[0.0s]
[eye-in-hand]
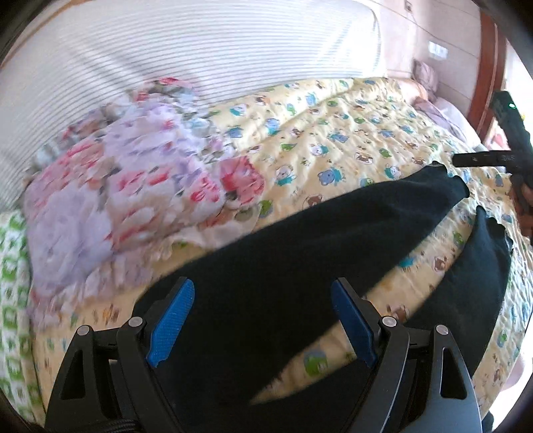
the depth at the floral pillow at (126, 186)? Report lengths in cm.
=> 20.2 centimetres
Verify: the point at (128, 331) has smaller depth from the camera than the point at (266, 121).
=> yes
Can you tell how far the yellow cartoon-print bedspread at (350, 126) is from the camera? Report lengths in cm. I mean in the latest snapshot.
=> 32.9 centimetres
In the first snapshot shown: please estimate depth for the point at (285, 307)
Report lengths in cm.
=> 16.0 centimetres
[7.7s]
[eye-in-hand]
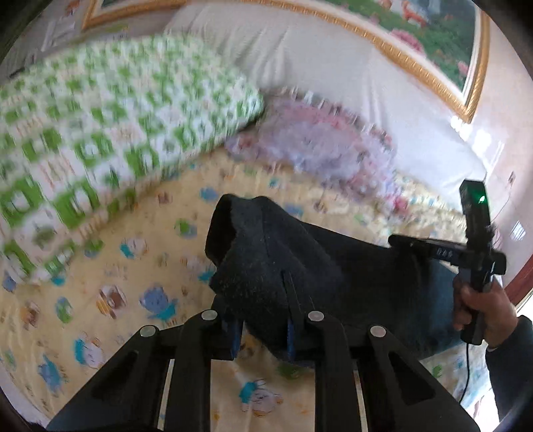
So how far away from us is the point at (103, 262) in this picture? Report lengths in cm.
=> 15.4 centimetres
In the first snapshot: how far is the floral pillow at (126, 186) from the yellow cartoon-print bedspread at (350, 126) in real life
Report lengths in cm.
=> 37.6 centimetres
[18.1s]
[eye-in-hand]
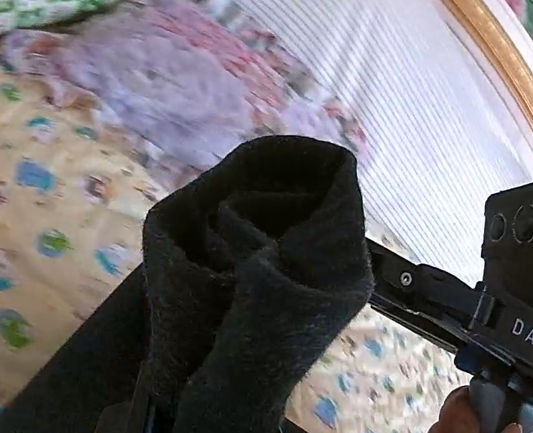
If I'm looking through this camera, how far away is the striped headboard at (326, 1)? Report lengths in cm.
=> 49.8 centimetres
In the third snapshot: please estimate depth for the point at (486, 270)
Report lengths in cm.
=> 21.2 centimetres
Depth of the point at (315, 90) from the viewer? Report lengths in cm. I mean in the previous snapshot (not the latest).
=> 45.9 centimetres
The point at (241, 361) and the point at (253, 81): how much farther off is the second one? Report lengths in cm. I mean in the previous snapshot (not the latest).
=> 33.0 centimetres
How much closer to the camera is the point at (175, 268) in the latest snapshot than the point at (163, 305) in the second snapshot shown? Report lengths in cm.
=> 6.2 centimetres
